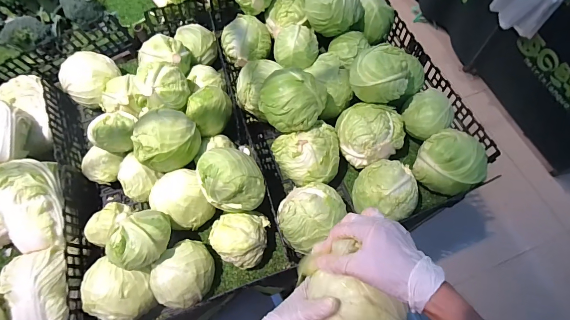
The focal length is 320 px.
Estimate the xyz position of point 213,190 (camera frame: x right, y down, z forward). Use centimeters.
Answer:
(-13.8, 5.8, 61.1)

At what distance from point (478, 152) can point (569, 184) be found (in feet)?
5.171

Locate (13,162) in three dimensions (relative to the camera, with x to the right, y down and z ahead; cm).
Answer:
(-57.7, 0.5, 67.2)

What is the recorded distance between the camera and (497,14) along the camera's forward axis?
5.092ft

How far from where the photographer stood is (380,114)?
27.61 inches

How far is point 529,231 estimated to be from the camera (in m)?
1.702

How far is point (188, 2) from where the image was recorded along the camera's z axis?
0.866m

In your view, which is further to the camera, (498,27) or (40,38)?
(498,27)

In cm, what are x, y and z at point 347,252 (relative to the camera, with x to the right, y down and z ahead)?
(7.1, 10.5, 35.8)

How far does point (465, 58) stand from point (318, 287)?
6.691 ft

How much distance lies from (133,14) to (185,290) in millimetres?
805

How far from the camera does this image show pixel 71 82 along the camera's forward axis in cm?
82.3

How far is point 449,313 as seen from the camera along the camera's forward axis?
298mm

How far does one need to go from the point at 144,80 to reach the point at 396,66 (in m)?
0.536

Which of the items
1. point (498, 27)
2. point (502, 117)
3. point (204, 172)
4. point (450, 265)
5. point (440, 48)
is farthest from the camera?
point (440, 48)

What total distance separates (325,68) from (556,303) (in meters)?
1.769

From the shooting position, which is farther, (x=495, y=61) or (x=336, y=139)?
(x=495, y=61)

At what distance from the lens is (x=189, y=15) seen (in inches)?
35.58

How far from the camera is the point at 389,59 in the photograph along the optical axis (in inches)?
25.70

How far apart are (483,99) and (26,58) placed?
7.080 feet

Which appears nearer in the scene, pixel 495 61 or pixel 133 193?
pixel 133 193

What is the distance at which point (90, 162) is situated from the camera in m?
0.748

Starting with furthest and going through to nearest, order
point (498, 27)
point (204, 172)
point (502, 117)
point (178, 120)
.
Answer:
point (502, 117), point (498, 27), point (178, 120), point (204, 172)
